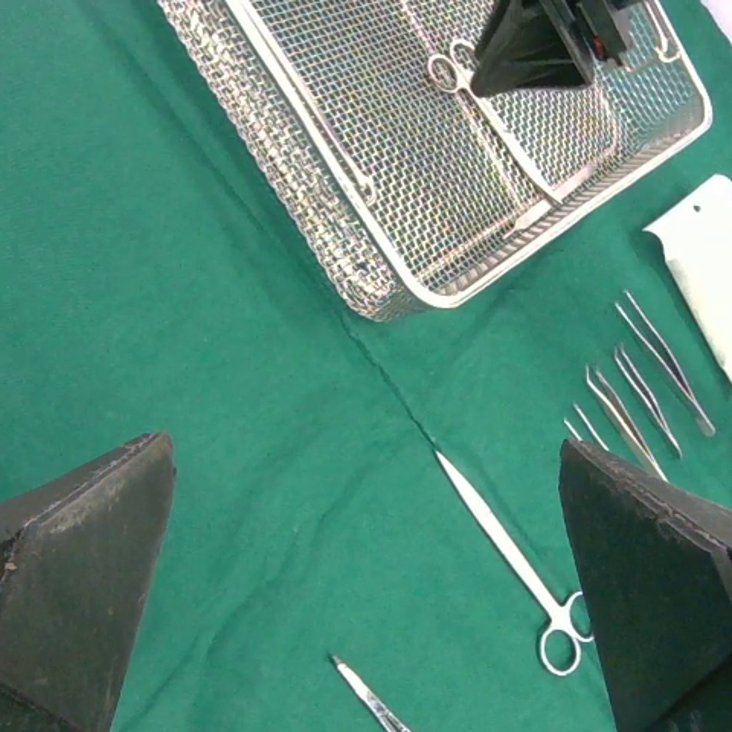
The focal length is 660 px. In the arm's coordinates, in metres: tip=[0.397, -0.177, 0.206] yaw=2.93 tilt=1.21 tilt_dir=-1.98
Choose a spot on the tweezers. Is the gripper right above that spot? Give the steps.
Tweezers: at (659, 349)
Spot straight below the gripper: (176, 508)
Offset right in the image ≈ 0.358 m
Offset up in the image ≈ 0.135 m
Image right, in the arm's axes = (cos(yaw), sin(yaw)) = (cos(2.93), sin(2.93)) = (-0.978, 0.210)
Image up, in the arm's axes = (-sin(yaw), cos(yaw)) = (-0.210, -0.978)
Move = offset right · image right + offset up · image up = 0.358 · (-0.978, 0.210) + 0.135 · (-0.210, -0.978) = (-0.378, -0.057) m
New position = tip + move = (0.397, -0.177) + (-0.378, -0.057) = (0.019, -0.234) m
Length of the move = √((-0.378)² + (-0.057)²) = 0.382 m
Lined up (within 0.02 m)? 0.382 ≥ 0.02, so no
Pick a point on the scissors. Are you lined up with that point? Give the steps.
Scissors: at (561, 626)
Spot straight below the gripper: (176, 508)
Offset right in the image ≈ 0.239 m
Offset up in the image ≈ -0.061 m
Image right, in the arm's axes = (cos(yaw), sin(yaw)) = (cos(2.93), sin(2.93)) = (-0.978, 0.210)
Image up, in the arm's axes = (-sin(yaw), cos(yaw)) = (-0.210, -0.978)
Move = offset right · image right + offset up · image up = 0.239 · (-0.978, 0.210) + (-0.061) · (-0.210, -0.978) = (-0.221, 0.110) m
New position = tip + move = (0.397, -0.177) + (-0.221, 0.110) = (0.176, -0.067) m
Length of the move = √((-0.221)² + 0.110²) = 0.247 m
Lined up (within 0.02 m)? 0.247 ≥ 0.02, so no
